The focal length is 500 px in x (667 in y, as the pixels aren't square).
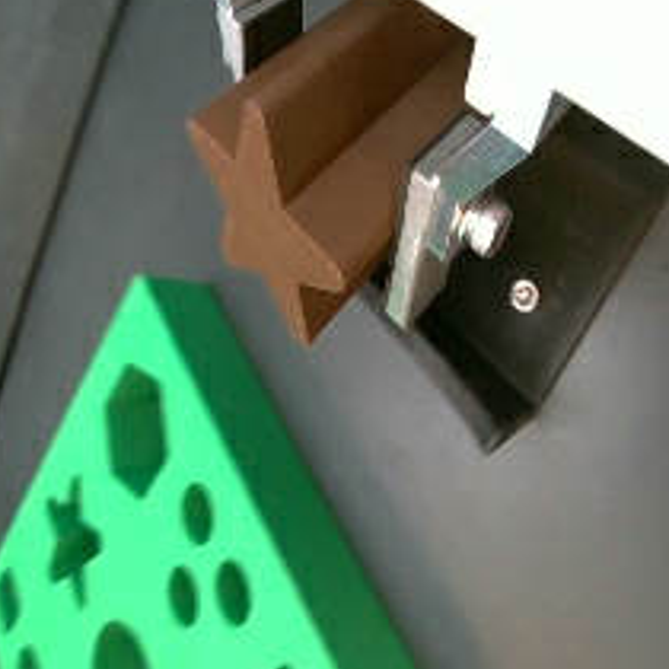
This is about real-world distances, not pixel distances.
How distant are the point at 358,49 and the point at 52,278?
341mm

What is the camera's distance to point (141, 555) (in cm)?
24.9

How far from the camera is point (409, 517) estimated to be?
0.233 meters

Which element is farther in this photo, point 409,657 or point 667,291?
point 409,657

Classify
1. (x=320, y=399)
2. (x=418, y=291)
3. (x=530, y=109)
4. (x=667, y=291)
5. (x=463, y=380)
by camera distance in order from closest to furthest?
(x=530, y=109) < (x=418, y=291) < (x=463, y=380) < (x=667, y=291) < (x=320, y=399)

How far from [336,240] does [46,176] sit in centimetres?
33.6

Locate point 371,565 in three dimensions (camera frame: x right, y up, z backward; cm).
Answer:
(1.7, -8.3, -24.2)

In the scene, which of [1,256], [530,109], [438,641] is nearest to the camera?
[530,109]

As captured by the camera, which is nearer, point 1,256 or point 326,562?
point 326,562

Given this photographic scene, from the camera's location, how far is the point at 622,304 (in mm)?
193

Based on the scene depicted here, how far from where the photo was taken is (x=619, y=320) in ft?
0.635

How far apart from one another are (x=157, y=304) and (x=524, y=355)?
172mm

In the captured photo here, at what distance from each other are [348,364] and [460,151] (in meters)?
0.152

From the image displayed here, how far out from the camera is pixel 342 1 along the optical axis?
9.96 inches

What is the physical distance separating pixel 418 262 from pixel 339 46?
44mm

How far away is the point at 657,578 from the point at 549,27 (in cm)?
17.5

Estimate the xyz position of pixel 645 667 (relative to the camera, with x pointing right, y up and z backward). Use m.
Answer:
(0.112, -0.090, -0.189)

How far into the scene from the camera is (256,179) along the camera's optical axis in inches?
4.72

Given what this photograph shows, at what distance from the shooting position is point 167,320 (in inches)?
9.71

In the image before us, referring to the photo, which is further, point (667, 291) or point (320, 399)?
point (320, 399)

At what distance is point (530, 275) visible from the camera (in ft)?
0.663

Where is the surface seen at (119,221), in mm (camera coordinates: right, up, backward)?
(-150, 59, -337)

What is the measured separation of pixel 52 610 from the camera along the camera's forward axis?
0.940ft
